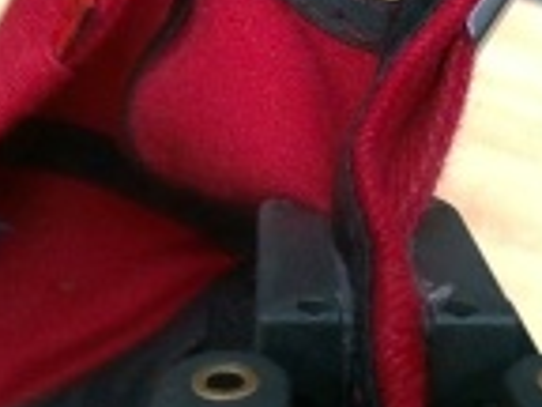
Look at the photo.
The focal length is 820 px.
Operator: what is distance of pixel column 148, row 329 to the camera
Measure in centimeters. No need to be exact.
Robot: approximately 18 centimeters
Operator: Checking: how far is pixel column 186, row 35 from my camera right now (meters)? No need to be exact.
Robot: approximately 0.15 meters
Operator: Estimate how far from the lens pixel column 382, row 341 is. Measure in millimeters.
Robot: approximately 80 millimeters
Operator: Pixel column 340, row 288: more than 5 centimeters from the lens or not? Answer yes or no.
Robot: yes
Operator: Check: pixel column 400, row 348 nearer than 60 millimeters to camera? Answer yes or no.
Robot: no
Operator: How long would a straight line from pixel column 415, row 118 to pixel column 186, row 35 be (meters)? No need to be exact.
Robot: approximately 0.07 meters
